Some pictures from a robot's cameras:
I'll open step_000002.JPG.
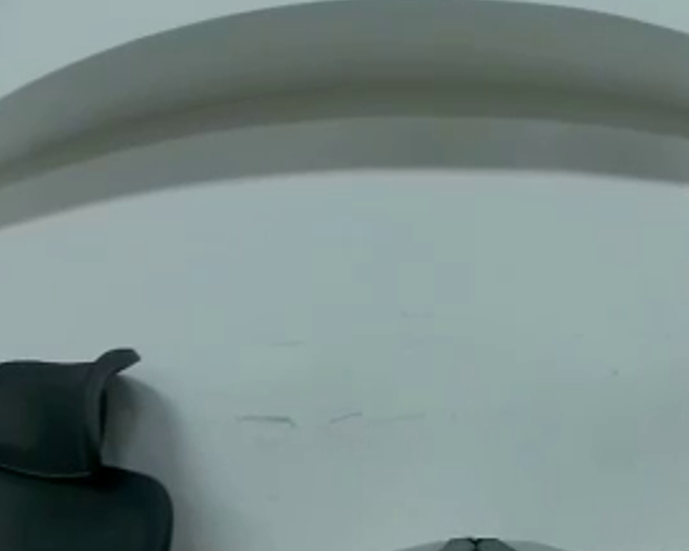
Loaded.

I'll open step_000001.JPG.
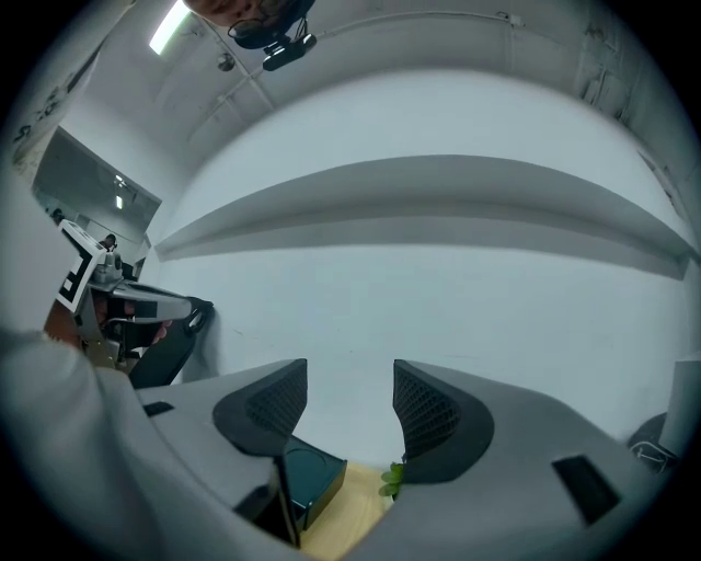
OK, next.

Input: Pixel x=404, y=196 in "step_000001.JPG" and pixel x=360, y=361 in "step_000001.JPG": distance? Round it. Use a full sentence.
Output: Measured in 3D, the distance from pixel x=404, y=196 in "step_000001.JPG" to pixel x=360, y=361 in "step_000001.JPG" is 0.49 meters.
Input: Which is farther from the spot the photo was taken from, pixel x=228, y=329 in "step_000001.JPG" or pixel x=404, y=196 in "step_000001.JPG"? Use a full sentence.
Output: Comparing pixel x=404, y=196 in "step_000001.JPG" and pixel x=228, y=329 in "step_000001.JPG", the more distant object is pixel x=228, y=329 in "step_000001.JPG".
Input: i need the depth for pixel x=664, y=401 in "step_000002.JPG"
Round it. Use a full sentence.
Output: The depth of pixel x=664, y=401 in "step_000002.JPG" is 0.37 meters.
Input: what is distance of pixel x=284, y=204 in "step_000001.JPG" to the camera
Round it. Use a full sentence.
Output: The distance from the camera to pixel x=284, y=204 in "step_000001.JPG" is 0.58 meters.
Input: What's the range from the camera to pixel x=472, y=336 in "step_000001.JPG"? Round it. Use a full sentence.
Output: Pixel x=472, y=336 in "step_000001.JPG" is at a depth of 0.32 meters.
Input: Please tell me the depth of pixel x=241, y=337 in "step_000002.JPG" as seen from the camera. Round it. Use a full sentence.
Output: Pixel x=241, y=337 in "step_000002.JPG" has a depth from the camera of 0.54 meters.
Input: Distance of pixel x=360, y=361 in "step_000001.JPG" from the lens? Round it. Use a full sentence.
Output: Measured from the camera, pixel x=360, y=361 in "step_000001.JPG" is 0.39 meters away.
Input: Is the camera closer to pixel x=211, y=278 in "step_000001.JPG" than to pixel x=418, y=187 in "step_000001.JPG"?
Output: no
